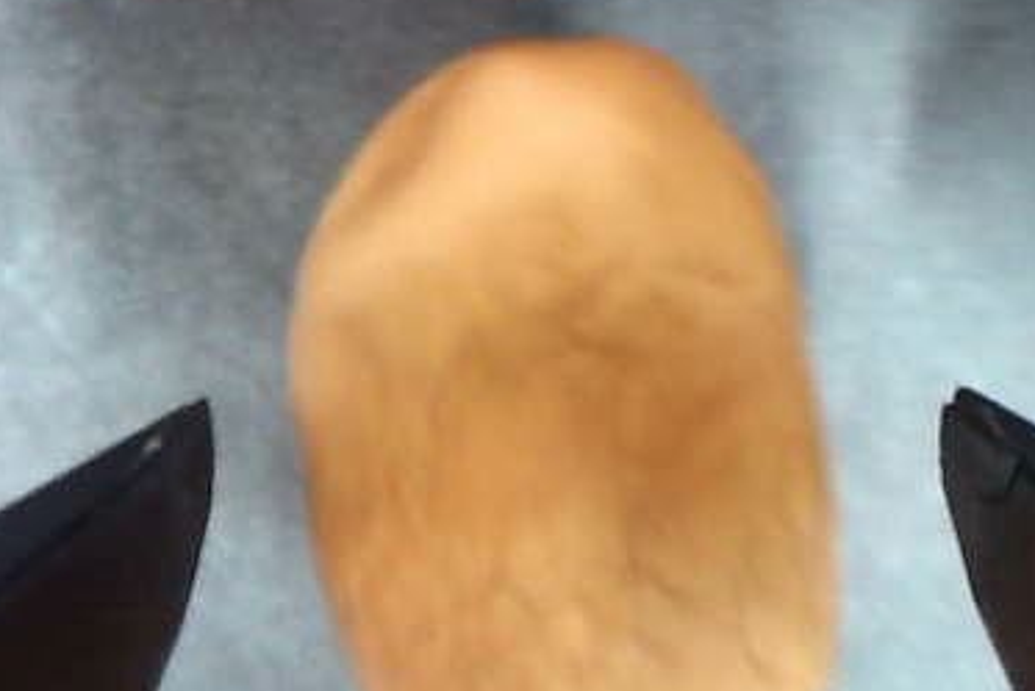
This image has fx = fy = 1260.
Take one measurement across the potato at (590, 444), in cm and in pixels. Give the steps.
Real size ≈ 5.4 cm
Opposite edges: (307, 489), (816, 409)
Apparent size = √((816 - 307)² + (489 - 409)²) = 515 px
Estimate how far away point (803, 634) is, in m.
0.133
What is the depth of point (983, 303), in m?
0.174
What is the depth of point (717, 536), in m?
0.124
